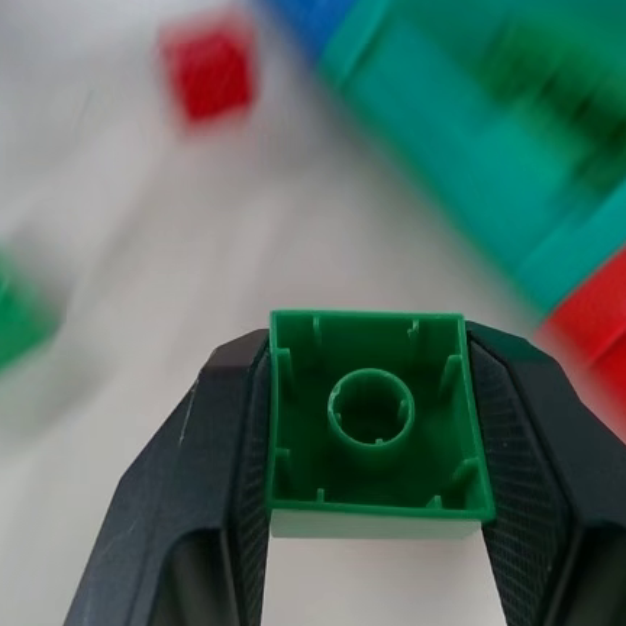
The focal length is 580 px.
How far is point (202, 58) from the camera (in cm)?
20.1
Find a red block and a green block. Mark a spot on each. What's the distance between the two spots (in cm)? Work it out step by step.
Red block: at (207, 58), depth ≈ 20.1 cm
Green block: at (376, 454), depth ≈ 8.3 cm
Offset across the image ≈ 11.8 cm
Depth offset = 20.1 - 8.3 = 11.8 cm
Distance = √(offset across the image² + depth offset²) = √(11.8² + 11.8²) = 16.7 cm
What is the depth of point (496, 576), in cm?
7.6
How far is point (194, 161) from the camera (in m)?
0.213
